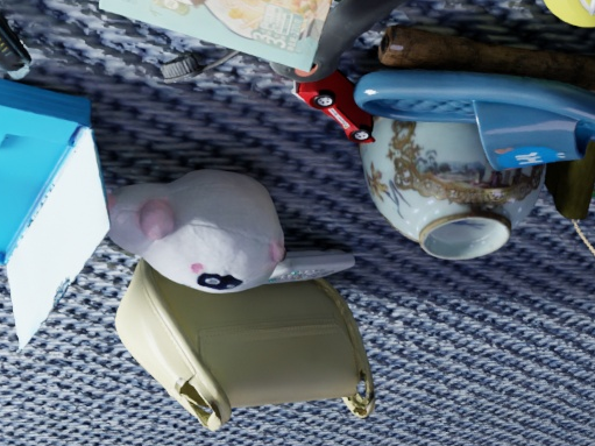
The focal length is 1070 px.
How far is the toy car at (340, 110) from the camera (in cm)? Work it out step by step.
Edge pixels: (299, 81), (373, 141)
Physical size ≈ 7.1 cm
Size in pixels = √((373 − 299)² + (141 − 81)²) = 95 px
Distance = focal length × physical size / size in pixels = 1070 × 7.1 / 95 = 80.0 cm
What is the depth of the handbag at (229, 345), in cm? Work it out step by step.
Edge pixels: (121, 340), (369, 365)
Physical size ≈ 23.6 cm
Size in pixels = √((369 − 121)² + (365 − 340)²) = 249 px
Distance = focal length × physical size / size in pixels = 1070 × 23.6 / 249 = 101.4 cm
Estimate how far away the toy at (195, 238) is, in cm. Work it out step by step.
Edge pixels: (109, 230), (282, 230)
Physical size ≈ 14.3 cm
Size in pixels = 282 − 109 = 173 px
Distance = focal length × physical size / size in pixels = 1070 × 14.3 / 173 = 88.4 cm
